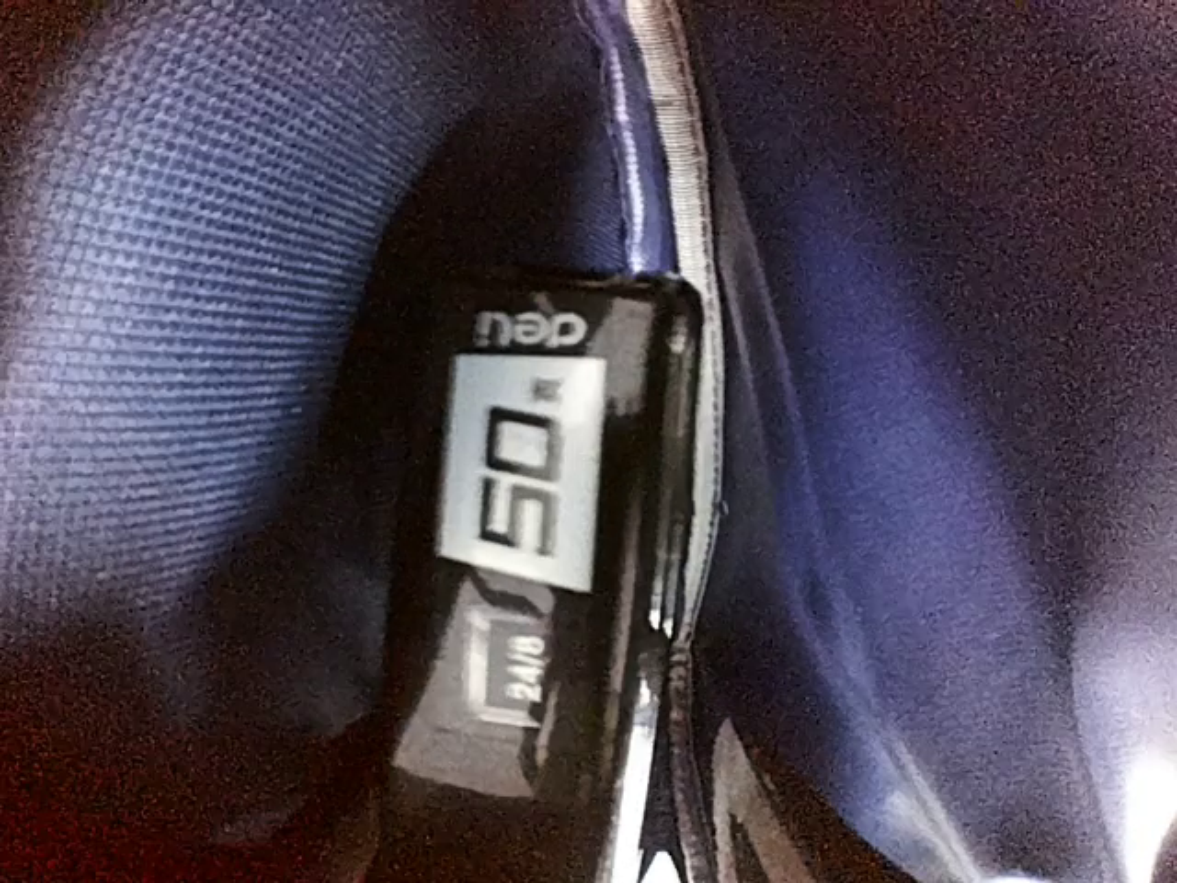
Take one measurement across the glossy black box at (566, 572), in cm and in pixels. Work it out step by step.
Real size ≈ 3.3 cm
Opposite edges: (396, 555), (678, 584)
Apparent size = √((678 - 396)² + (584 - 555)²) = 283 px
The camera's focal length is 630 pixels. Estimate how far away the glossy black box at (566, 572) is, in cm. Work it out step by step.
Depth = focal length × real size / apparent size = 630 × 3.3 / 283 = 7.3 cm
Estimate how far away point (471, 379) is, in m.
0.070
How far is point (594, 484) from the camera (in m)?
0.068
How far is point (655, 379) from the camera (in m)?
0.068
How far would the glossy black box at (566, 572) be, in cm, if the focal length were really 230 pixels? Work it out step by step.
Depth = focal length × real size / apparent size = 230 × 3.3 / 283 = 2.7 cm
